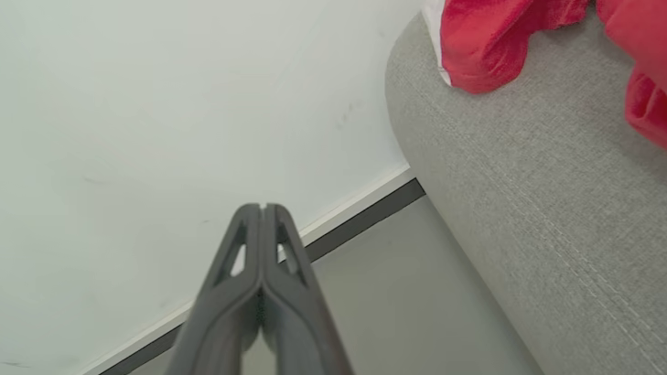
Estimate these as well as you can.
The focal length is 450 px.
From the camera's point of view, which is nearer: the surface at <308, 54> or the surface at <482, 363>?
The surface at <482, 363>.

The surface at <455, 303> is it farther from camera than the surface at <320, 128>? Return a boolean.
False

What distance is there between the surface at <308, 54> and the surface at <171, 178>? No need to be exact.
0.28m.

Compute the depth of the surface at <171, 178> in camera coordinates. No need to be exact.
0.66m.

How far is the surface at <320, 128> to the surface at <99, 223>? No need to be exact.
0.38m.

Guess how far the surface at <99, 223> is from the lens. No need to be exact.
0.67m.

